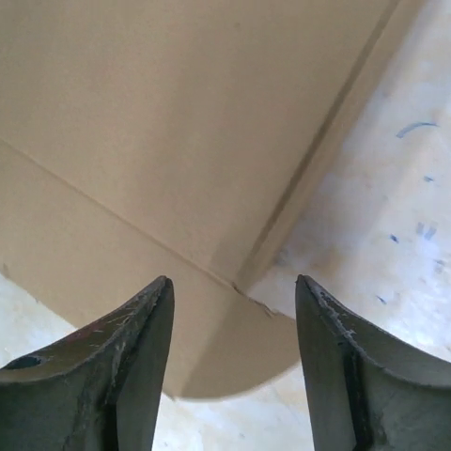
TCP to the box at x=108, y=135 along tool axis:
7.9 centimeters
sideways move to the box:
Left 6.1 centimeters
